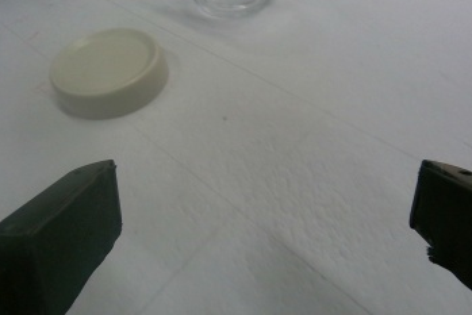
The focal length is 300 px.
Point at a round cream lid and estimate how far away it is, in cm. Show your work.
Location: (110, 72)
Opposite edges: (57, 93), (163, 53)
Size in the image = √((163 − 57)² + (93 − 53)²) = 113 px
Physical size ≈ 7.9 cm
Depth = focal length × physical size ÷ size in the image = 300 × 7.9 ÷ 113 = 21.0 cm
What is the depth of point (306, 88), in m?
0.217
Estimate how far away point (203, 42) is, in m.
0.256
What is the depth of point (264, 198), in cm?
16.7
